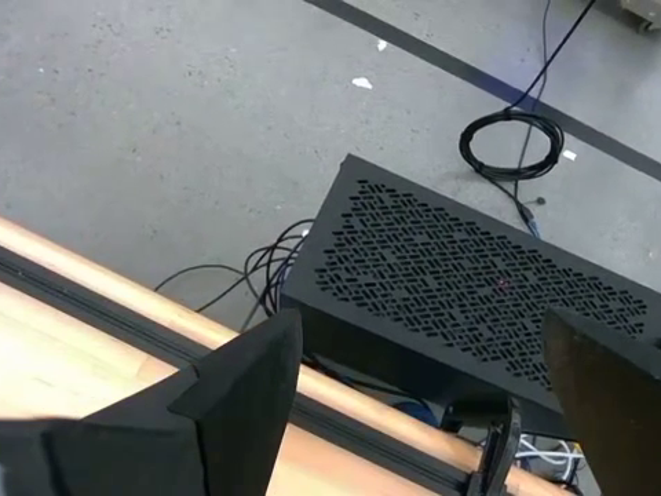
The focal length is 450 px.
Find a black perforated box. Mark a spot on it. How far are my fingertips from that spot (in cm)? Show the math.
Where the fingertips would meet: at (420, 327), depth ≈ 10.9 cm
Black perforated box: at (471, 298), depth ≈ 65.9 cm
Ahead = object depth - fingertip depth = 65.9 - 10.9 = 55.0 cm
Right of the fingertips ≈ 12.9 cm
Down from the fingertips ≈ 5.1 cm
Distance = sqrt(ahead^2 + right^2 + down^2) = sqrt(55.0^2 + 12.9^2 + 5.1^2) = 56.7 cm
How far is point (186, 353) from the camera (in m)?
0.302
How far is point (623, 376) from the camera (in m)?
0.075
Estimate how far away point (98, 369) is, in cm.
29.5
